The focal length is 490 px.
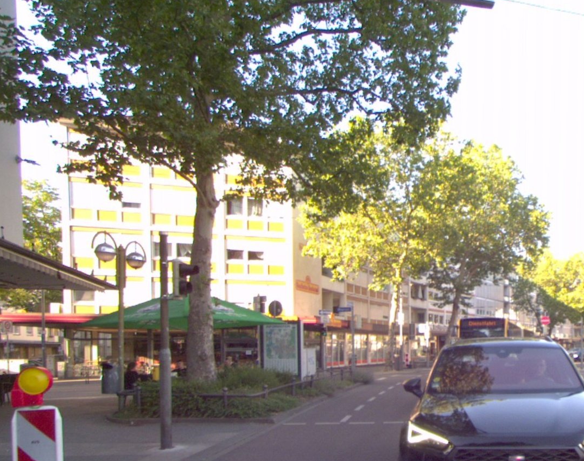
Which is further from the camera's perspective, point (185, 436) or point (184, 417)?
point (184, 417)

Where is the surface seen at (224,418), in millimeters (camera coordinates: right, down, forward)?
(-1382, 3844, 10498)

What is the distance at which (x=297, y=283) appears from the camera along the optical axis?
34.2 meters

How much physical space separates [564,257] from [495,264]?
25.8m

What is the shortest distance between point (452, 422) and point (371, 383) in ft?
57.4

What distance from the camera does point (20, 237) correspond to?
1935 centimetres

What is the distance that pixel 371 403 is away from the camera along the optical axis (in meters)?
13.4

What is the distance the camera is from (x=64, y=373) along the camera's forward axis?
3206cm

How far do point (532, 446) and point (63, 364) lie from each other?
1302 inches

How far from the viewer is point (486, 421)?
143 inches

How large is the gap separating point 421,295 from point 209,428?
1897 inches

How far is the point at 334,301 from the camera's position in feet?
131

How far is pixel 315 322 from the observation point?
31089mm

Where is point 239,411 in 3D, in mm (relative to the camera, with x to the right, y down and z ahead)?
(-1093, 3717, 10499)

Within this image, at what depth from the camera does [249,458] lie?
7.55 m

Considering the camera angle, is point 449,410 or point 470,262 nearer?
point 449,410

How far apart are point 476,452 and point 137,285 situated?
1261 inches

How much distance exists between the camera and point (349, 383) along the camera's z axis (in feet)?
59.5

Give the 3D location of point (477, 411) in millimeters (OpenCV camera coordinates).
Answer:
(1617, 1555, 3988)

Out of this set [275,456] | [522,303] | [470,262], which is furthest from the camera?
[522,303]

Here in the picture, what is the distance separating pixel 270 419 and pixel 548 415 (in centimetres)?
787

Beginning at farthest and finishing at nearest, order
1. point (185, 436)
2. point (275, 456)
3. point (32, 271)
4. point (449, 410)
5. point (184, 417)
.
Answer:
point (32, 271) → point (184, 417) → point (185, 436) → point (275, 456) → point (449, 410)

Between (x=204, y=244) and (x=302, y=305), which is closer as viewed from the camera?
(x=204, y=244)
